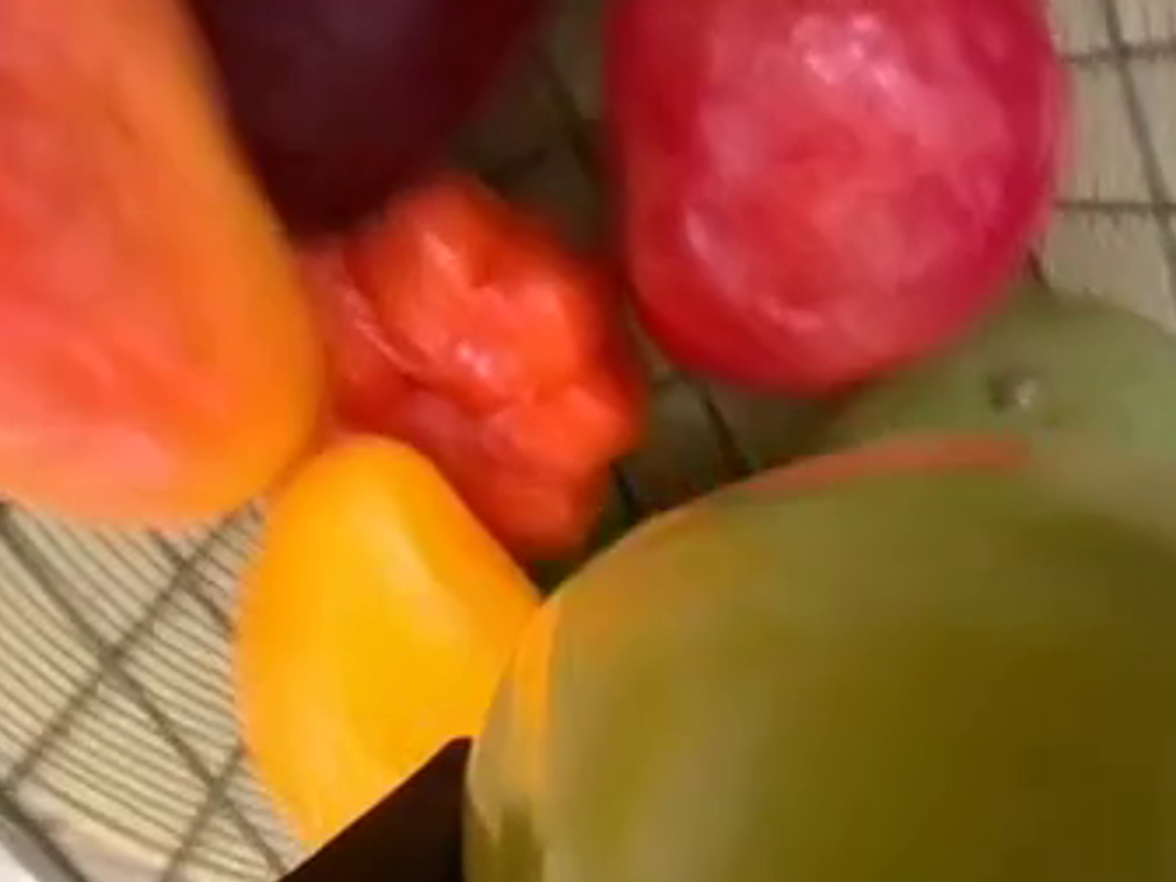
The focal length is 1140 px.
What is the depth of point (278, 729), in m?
0.18
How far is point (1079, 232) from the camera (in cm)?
24.4
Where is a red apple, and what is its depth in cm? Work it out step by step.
Position in the image: (838, 78)
Edges: (621, 171), (1055, 171)
Size in the image = 1055 - 621 = 434 px
Real size ≈ 6.7 cm
Distance from the camera = focal length · real size / size in the image = 1140 · 6.7 / 434 = 17.6 cm
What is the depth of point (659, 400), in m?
0.25
